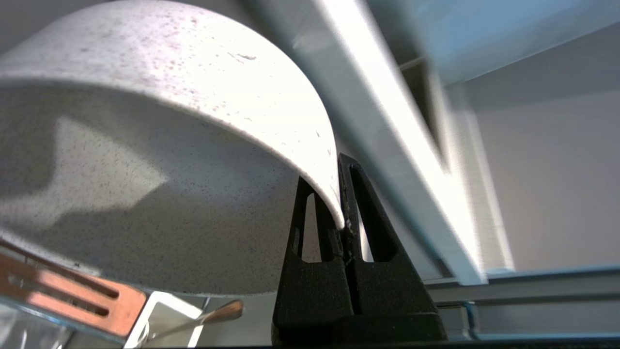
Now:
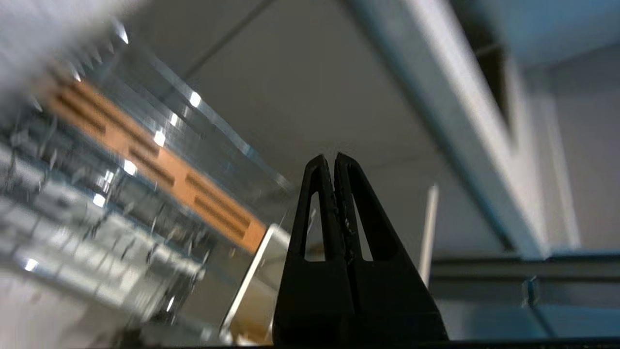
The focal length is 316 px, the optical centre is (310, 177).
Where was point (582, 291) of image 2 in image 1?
[519, 315]
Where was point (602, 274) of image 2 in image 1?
[536, 296]
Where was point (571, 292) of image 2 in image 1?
[509, 317]
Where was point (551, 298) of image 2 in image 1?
[490, 325]
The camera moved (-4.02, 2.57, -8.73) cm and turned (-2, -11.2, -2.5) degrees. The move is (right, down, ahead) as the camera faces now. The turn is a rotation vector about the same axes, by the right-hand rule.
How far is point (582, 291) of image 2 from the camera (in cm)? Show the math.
In image 1: (519, 315)
Lens distortion: small
Corrected for the turn = (519, 315) rotated by (2, 11.2, 2.5) degrees = (610, 336)
Disparity in y = 336 - 291 = 45 px
Pixels from centre = 336 - 177 = 159 px
Depth = (focal length * move down - pixels from centre * move ahead) / disparity = (316 * 2.57 - 159 * (-8.73)) / 45 = (812.12 - (-1388.07)) / 45 = 2200.19 / 45 = 48.9 cm
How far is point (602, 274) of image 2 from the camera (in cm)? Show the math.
In image 1: (536, 296)
Lens distortion: small
Corrected for the turn = (536, 296) rotated by (2, 11.2, 2.5) degrees = (635, 317)
Disparity in y = 317 - 274 = 43 px
Pixels from centre = 317 - 177 = 140 px
Depth = (focal length * move down - pixels from centre * move ahead) / disparity = (316 * 2.57 - 140 * (-8.73)) / 43 = (812.12 - (-1222.2)) / 43 = 2034.32 / 43 = 47.3 cm
